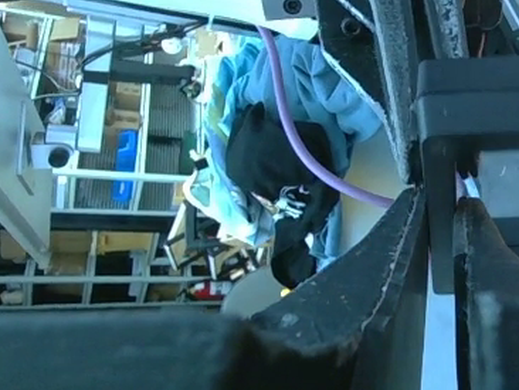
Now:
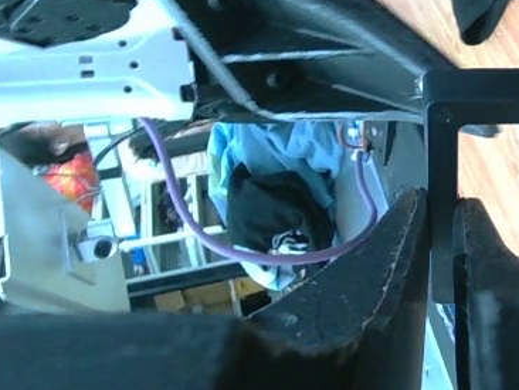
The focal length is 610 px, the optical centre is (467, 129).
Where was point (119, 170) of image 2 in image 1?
[108, 77]
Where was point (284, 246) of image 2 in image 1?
[284, 200]
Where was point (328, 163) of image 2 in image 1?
[364, 125]
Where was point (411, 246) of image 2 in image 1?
on the gripper
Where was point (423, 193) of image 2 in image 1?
on the gripper
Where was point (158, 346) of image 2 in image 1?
on the gripper
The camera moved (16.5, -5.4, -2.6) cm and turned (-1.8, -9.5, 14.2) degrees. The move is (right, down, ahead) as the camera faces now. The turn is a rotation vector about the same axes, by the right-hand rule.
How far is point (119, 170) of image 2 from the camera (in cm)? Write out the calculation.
Match in image 1: (108, 77)
Lens distortion: small
With the camera's turn undone = (108, 77) rotated by (1.8, 9.5, -14.2) degrees = (228, 134)
Shift in x = 228 - 119 = 109 px
Pixels from centre = 228 - 467 = -239 px
Depth = (focal length · move right - pixels from centre · move ahead) / shift = (610 · 16.5 - (-239) · (-2.6)) / 109 = (10065 - 621.4) / 109 = 9443.6 / 109 = 86.6 cm
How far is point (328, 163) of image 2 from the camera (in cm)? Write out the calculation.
Match in image 1: (364, 125)
Lens distortion: small
With the camera's turn undone = (364, 125) rotated by (1.8, 9.5, -14.2) degrees = (465, 119)
Shift in x = 465 - 328 = 137 px
Pixels from centre = 465 - 467 = -2 px
Depth = (focal length · move right - pixels from centre · move ahead) / shift = (610 · 16.5 - (-2) · (-2.6)) / 137 = (10065 - 5.2) / 137 = 10059.8 / 137 = 73.4 cm
